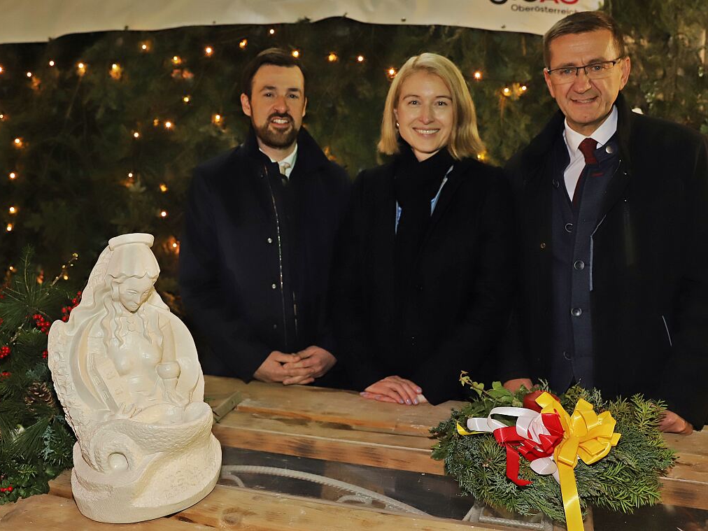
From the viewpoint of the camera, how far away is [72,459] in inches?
80.2

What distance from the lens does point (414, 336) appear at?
8.92 feet

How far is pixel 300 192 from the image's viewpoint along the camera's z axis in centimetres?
319

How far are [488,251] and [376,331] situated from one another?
544mm

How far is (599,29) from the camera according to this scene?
2577 mm

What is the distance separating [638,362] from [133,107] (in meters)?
3.08

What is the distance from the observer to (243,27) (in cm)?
400

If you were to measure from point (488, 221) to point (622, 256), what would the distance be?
0.49 meters

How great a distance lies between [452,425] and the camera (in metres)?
2.04

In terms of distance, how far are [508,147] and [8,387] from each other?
98.5 inches

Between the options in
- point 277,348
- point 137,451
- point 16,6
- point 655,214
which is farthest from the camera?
point 16,6

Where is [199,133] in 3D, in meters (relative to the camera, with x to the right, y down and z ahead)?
(-0.85, -0.73, 3.96)

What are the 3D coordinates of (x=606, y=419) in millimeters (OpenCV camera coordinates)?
(625, 381, 1768)

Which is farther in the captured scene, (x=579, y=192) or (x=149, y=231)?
(x=149, y=231)

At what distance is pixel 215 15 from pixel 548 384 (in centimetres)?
255

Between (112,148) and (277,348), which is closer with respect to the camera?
(277,348)

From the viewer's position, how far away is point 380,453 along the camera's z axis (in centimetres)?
214

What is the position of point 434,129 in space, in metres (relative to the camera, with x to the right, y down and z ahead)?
(0.31, -0.52, 2.71)

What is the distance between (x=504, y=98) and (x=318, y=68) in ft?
3.27

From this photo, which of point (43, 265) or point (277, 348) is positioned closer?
point (277, 348)

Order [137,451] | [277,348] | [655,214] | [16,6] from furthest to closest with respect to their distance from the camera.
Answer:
[16,6]
[277,348]
[655,214]
[137,451]

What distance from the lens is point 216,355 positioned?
10.7 ft

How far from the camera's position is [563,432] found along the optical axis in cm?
176
